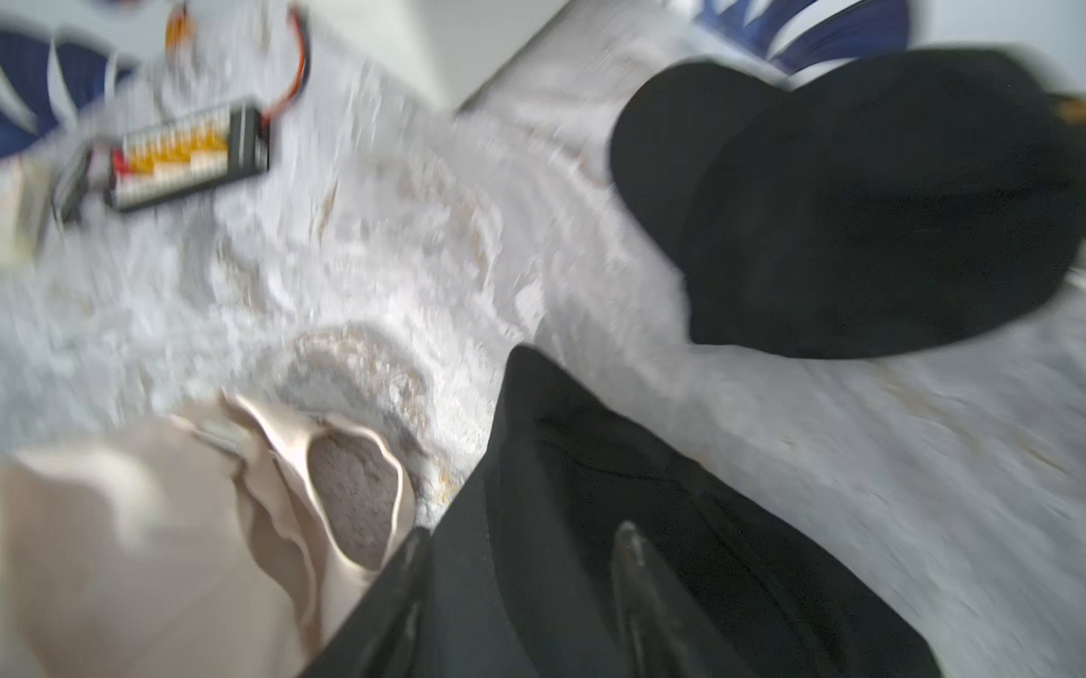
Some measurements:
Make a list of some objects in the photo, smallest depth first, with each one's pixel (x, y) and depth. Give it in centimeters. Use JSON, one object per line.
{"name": "black cloth", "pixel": [906, 201], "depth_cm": 16.3}
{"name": "beige fabric bag", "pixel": [198, 540], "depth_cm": 16.6}
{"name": "white box", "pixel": [443, 51], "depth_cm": 26.4}
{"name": "battery pack", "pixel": [214, 148], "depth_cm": 31.4}

